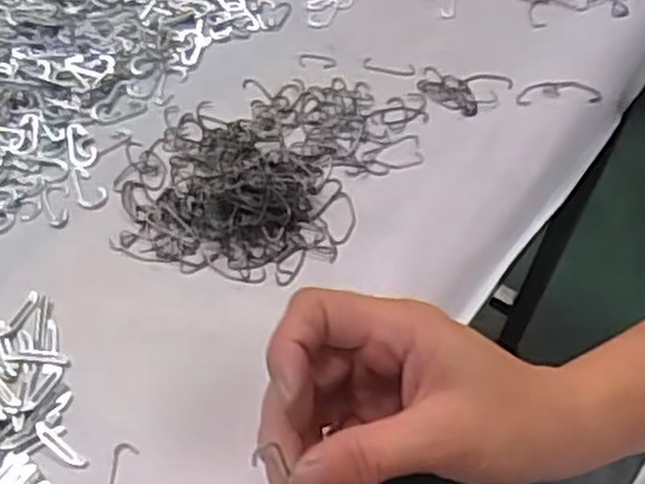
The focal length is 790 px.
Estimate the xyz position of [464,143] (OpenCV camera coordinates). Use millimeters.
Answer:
(97, -68, 549)

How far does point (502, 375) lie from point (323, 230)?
227mm

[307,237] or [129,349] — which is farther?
[307,237]

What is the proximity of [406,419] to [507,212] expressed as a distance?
10.68 inches

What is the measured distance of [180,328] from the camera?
0.453m

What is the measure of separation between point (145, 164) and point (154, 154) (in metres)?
0.011

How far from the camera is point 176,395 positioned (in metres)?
0.426

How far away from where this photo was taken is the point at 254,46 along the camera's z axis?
60.1cm

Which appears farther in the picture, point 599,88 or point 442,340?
point 599,88

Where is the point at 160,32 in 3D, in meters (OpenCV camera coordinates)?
(-0.125, -0.161, 0.602)

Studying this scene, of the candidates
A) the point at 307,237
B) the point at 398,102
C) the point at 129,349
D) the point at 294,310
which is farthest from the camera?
the point at 398,102

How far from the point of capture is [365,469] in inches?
10.31

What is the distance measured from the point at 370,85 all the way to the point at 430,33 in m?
0.079

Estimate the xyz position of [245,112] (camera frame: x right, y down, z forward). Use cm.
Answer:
(-5.4, -9.1, 55.2)

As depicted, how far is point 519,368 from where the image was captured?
293 millimetres

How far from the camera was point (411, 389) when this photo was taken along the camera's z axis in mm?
277

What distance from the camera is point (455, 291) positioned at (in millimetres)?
473

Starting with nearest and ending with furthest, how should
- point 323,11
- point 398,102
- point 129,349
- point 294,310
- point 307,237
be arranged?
point 294,310 < point 129,349 < point 307,237 < point 398,102 < point 323,11

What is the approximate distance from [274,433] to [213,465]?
5.66 inches

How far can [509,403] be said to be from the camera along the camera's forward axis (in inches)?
10.84

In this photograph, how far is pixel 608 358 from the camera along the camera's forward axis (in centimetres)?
31.4

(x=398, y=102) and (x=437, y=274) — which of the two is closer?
(x=437, y=274)

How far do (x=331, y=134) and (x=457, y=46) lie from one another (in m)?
0.136
